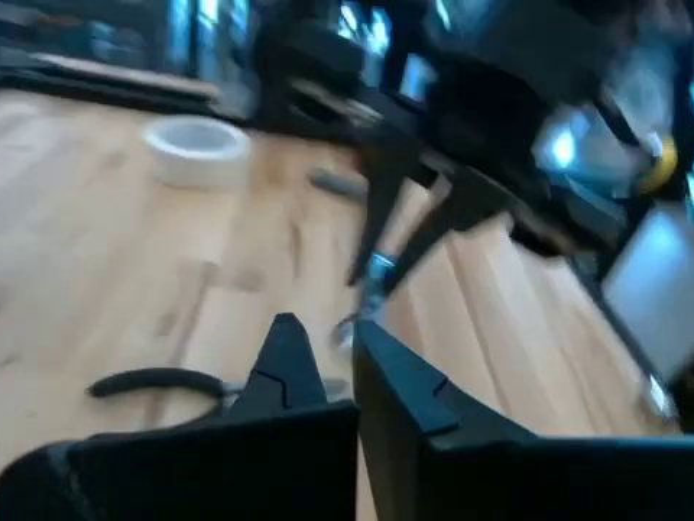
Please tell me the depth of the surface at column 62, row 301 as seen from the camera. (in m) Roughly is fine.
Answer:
It's roughly 0.32 meters from the lens.
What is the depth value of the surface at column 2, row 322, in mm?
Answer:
Looks like 295 millimeters.
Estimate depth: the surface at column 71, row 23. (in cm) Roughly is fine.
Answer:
Around 202 centimeters.
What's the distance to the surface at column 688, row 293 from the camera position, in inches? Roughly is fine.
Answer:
Maybe 86 inches.
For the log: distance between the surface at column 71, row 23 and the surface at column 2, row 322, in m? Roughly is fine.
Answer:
2.28 meters
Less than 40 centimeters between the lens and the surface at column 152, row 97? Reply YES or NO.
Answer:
NO
